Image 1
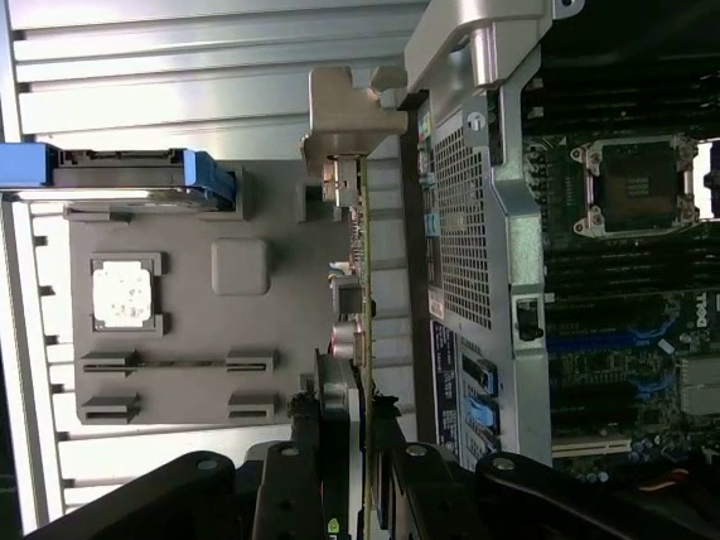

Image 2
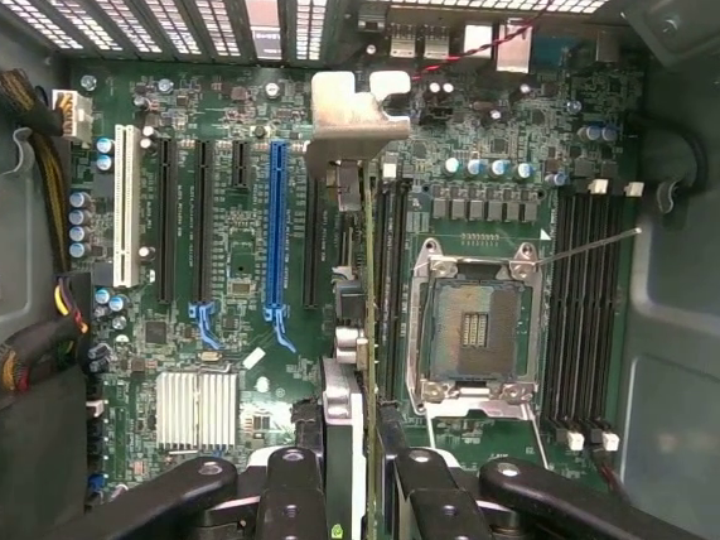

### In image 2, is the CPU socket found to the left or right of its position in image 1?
left

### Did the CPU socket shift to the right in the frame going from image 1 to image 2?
no

